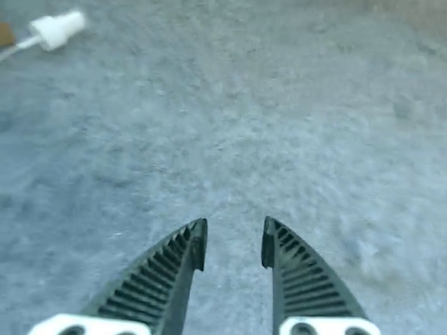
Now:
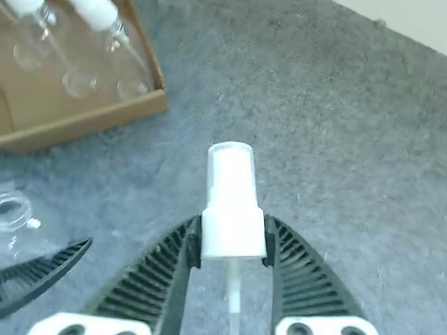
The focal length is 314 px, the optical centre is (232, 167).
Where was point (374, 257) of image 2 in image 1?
[312, 127]
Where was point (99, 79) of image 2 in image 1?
out of view
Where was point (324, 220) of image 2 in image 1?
[245, 104]
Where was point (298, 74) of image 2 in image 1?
out of view
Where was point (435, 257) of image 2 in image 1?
[375, 112]
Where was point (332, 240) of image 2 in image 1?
[260, 121]
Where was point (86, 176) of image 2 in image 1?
out of view
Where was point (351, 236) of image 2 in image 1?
[280, 112]
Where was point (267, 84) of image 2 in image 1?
out of view
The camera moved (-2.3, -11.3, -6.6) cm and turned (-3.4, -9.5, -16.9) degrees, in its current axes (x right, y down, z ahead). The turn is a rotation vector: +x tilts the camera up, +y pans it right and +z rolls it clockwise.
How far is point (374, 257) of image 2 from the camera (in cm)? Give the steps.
Same point in image 1: (312, 127)
Lens distortion: small
With the camera's turn undone = (312, 127) rotated by (3.4, 9.5, 16.9) degrees = (382, 140)
Parallax in y = 140 - 257 = -117 px
Pixels from centre = 140 - 167 = -27 px
Depth = (focal length * move down - pixels from centre * move ahead) / parallax = (314 * (-11.3) - (-27) * (-6.6)) / (-117) = (-3548.2 - 178.2) / (-117) = -3726.4 / (-117) = 31.8 cm
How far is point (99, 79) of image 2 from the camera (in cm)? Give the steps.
Same point in image 1: out of view, so can't triangulate
Depth by eye ≈ 34.1 cm
